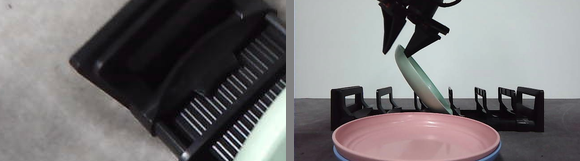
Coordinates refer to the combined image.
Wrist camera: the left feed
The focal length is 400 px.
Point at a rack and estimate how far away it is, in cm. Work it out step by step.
Position in the image: (164, 54)
Edge pixels: (143, 126), (263, 0)
Size in pixels = √((263 − 143)² + (126 − 0)²) = 174 px
True size ≈ 11.2 cm
Depth = focal length × true size / size in pixels = 400 × 11.2 / 174 = 25.7 cm
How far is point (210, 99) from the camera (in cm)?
25.4
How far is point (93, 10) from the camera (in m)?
0.311
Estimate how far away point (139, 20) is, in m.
0.217
